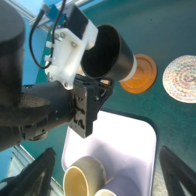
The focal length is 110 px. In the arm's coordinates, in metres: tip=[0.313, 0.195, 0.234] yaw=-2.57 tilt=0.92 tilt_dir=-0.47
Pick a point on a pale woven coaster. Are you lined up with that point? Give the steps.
Pale woven coaster: at (192, 78)
Going straight down, the gripper lands at: (152, 134)
Offset right in the image: about 0.099 m
Offset up in the image: about 0.115 m
Image right, in the arm's axes = (cos(yaw), sin(yaw)) = (cos(-2.57), sin(-2.57)) = (-0.841, -0.541)
Image up, in the arm's axes = (-sin(yaw), cos(yaw)) = (0.541, -0.841)
Move = offset right * image right + offset up * image up = 0.099 * (-0.841, -0.541) + 0.115 * (0.541, -0.841) = (-0.021, -0.150) m
Target = tip + move = (0.313, 0.195) + (-0.021, -0.150) = (0.292, 0.045) m
Distance to move = sqrt((-0.021)^2 + (-0.150)^2) = 0.151 m
Lined up (within 0.02 m)? 0.151 >= 0.02, so no
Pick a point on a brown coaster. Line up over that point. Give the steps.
Brown coaster: at (145, 74)
Going straight down, the gripper lands at: (152, 134)
Offset right in the image: about 0.001 m
Offset up in the image: about 0.148 m
Image right, in the arm's axes = (cos(yaw), sin(yaw)) = (cos(-2.57), sin(-2.57)) = (-0.841, -0.541)
Image up, in the arm's axes = (-sin(yaw), cos(yaw)) = (0.541, -0.841)
Move = offset right * image right + offset up * image up = 0.001 * (-0.841, -0.541) + 0.148 * (0.541, -0.841) = (0.079, -0.125) m
Target = tip + move = (0.313, 0.195) + (0.079, -0.125) = (0.392, 0.070) m
Distance to move = sqrt(0.079^2 + (-0.125)^2) = 0.148 m
Lined up before moving (within 0.02 m)? 0.148 >= 0.02, so no
